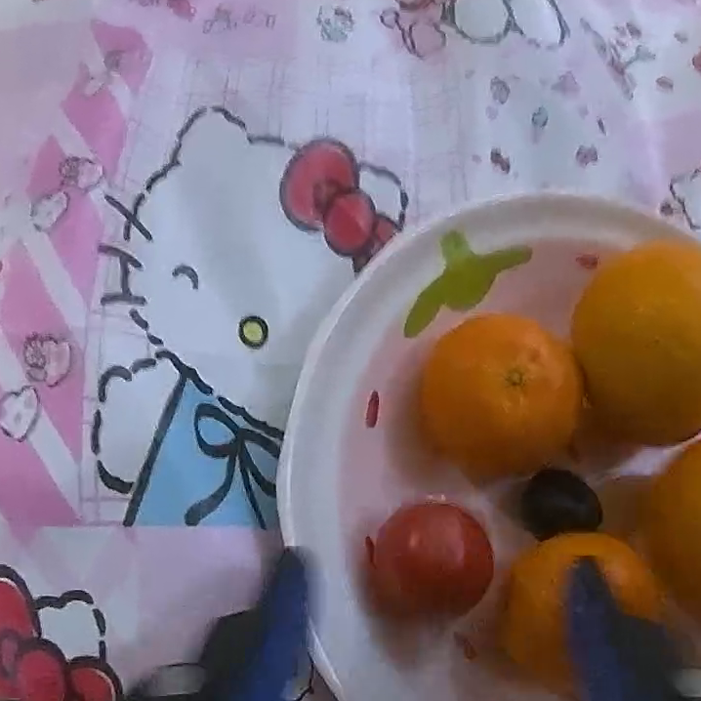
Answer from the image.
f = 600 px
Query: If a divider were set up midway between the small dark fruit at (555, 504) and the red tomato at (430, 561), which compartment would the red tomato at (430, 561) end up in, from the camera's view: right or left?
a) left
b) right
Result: a)
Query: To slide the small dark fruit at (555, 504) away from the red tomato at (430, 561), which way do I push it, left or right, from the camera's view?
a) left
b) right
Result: b)
